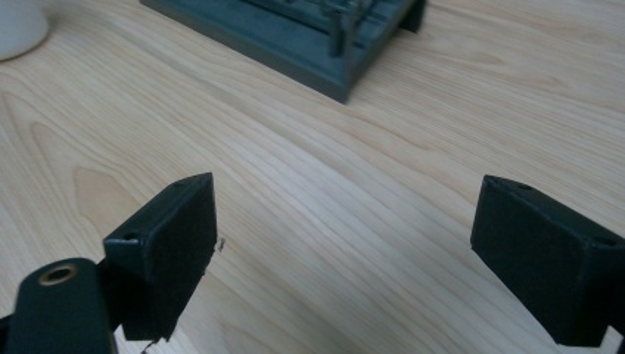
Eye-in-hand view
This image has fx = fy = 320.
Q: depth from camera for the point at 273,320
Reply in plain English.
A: 12.7 cm or so.
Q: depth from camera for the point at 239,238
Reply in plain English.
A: 14.9 cm or so.
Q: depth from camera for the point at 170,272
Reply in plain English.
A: 6.9 cm or so.
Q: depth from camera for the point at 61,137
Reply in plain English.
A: 19.3 cm or so.
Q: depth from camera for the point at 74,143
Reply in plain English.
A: 19.0 cm or so.
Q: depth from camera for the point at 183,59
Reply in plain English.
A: 23.2 cm or so.
